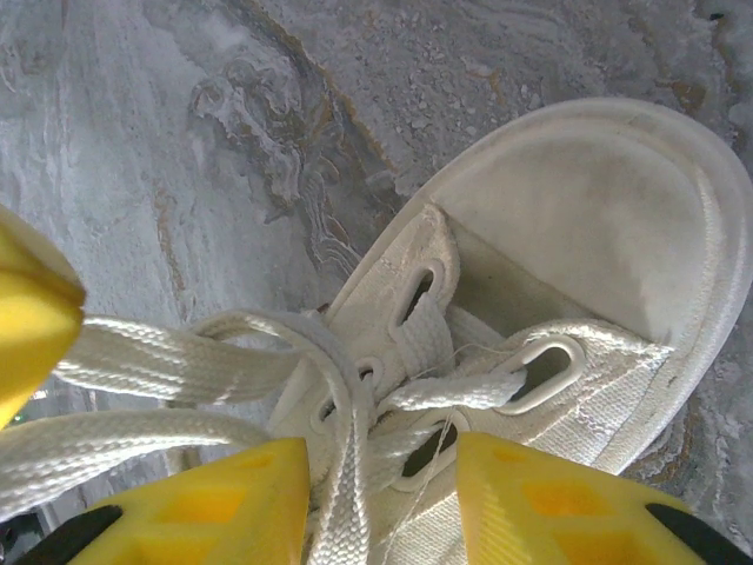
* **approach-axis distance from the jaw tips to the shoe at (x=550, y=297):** 2.5cm
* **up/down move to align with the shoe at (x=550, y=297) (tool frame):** up 2.4cm
